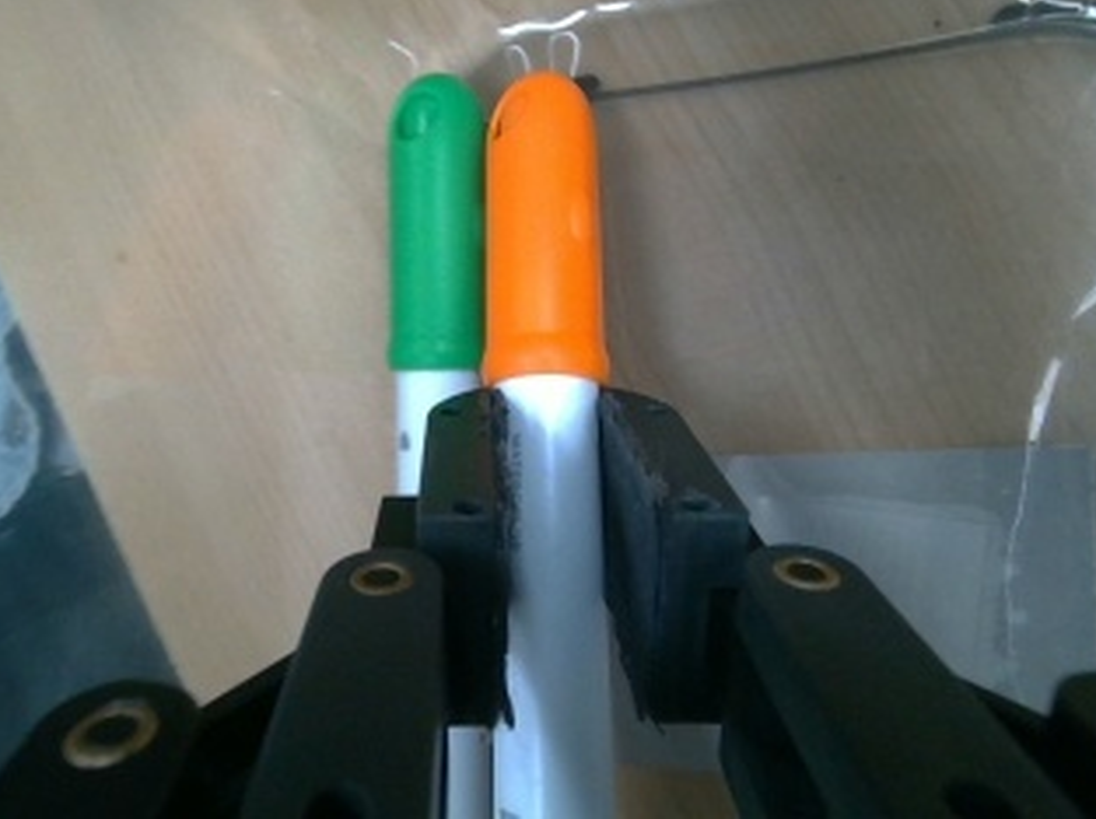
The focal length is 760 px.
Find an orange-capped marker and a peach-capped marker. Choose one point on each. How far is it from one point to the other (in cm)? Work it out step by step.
Orange-capped marker: at (540, 134), depth: about 9.4 cm
Peach-capped marker: at (540, 337), depth: about 9.1 cm
Difference across the image: about 2.6 cm
Depth difference = 9.4 - 9.1 = 0.3 cm
Distance = sqrt(difference across the image^2 + depth difference^2) = sqrt(2.6^2 + 0.3^2) = 2.6 cm
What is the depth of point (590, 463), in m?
0.090
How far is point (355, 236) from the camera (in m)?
0.143
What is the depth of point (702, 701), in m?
0.076
